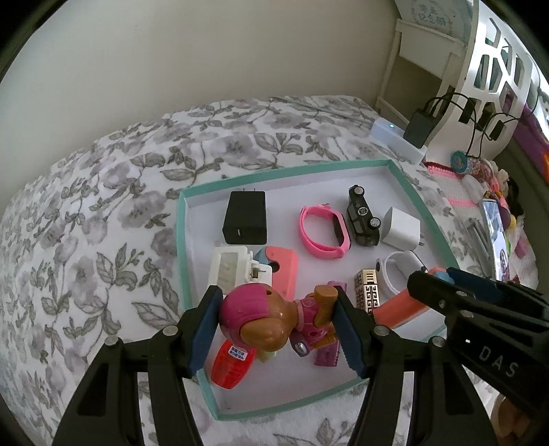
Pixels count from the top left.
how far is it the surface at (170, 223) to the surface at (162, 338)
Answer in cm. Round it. 19 centimeters
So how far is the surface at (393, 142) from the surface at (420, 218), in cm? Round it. 18 centimeters
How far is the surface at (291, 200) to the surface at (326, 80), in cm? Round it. 41 centimeters
